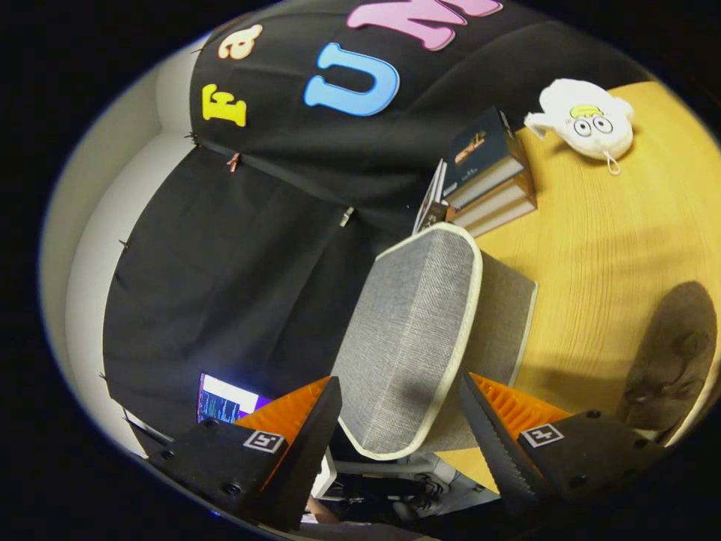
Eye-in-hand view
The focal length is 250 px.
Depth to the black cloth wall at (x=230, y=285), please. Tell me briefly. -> Close to 113.6 cm.
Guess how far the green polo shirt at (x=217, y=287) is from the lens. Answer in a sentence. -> I'd need a view that shows the green polo shirt, and this one doesn't.
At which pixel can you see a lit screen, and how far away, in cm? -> (x=223, y=400), 82.0 cm
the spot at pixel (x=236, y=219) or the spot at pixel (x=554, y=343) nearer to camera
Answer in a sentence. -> It's the spot at pixel (x=554, y=343).
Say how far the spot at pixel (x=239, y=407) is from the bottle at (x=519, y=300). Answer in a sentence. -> There isn't a bottle in this view.
